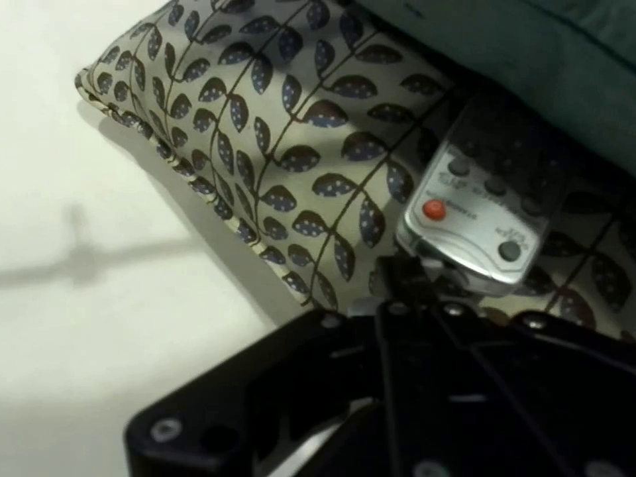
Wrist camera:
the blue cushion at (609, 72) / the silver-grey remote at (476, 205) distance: 6 centimetres.
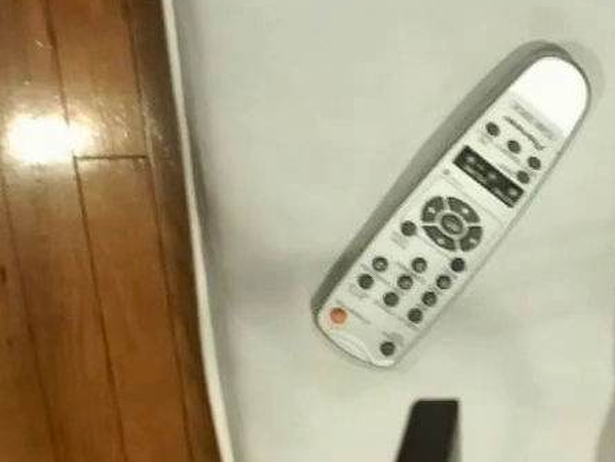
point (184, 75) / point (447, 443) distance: 37 centimetres.
